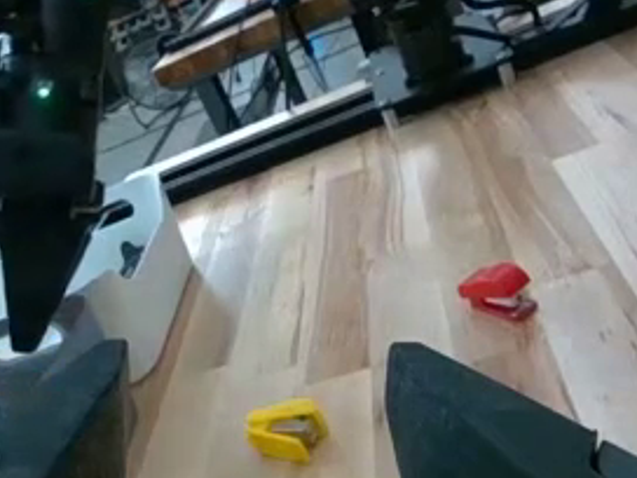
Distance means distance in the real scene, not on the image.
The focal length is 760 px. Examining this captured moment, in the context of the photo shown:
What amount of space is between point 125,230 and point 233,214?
106mm

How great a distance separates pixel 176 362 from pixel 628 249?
0.283 m

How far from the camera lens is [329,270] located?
0.539 metres

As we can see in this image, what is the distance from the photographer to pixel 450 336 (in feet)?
1.381

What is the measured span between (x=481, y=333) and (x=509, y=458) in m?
0.344

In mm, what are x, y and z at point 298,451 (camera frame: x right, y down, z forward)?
(-11, 104, 373)

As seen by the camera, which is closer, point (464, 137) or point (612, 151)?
point (612, 151)

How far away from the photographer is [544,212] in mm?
496

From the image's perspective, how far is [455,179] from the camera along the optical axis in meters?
0.587

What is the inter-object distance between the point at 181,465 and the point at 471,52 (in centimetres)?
50.5

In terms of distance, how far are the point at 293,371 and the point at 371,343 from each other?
0.156ft

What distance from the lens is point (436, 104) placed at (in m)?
0.741

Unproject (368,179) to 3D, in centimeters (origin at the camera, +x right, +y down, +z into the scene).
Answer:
(4.0, -5.0, 65.4)

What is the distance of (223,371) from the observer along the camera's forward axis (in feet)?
1.563

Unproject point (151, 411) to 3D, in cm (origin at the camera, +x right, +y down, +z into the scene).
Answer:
(-10.6, 10.9, 46.8)

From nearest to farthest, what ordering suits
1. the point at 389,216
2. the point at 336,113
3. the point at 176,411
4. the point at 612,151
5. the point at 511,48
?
the point at 176,411 → the point at 612,151 → the point at 389,216 → the point at 511,48 → the point at 336,113

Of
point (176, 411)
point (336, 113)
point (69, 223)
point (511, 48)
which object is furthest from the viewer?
point (336, 113)

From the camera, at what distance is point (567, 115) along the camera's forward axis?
0.606 meters

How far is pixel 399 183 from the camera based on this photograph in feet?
2.034

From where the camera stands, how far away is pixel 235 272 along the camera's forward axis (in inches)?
23.37

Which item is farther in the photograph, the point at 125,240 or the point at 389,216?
the point at 125,240

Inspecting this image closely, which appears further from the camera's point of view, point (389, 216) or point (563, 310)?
point (389, 216)

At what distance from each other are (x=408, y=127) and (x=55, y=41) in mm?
404
